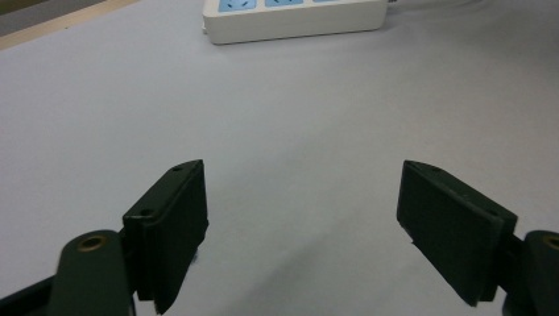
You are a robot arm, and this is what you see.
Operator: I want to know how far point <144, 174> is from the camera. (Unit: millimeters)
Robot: 185 millimeters
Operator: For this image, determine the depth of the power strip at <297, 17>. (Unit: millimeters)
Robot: 253 millimeters
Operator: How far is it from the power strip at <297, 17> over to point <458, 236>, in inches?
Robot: 9 inches
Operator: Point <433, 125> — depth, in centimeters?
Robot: 19 centimeters
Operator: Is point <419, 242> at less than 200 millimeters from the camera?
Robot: Yes
